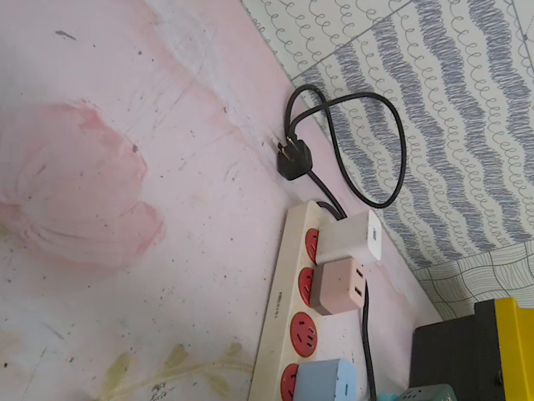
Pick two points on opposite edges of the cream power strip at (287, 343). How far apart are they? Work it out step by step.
Real size ≈ 5.1 cm
Opposite edges: (260, 340), (317, 347)
Size in pixels = sqrt((317 - 260)^2 + (347 - 340)^2) = 57 px
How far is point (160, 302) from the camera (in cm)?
28.1
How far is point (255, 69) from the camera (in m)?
0.468
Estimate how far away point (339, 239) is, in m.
0.383
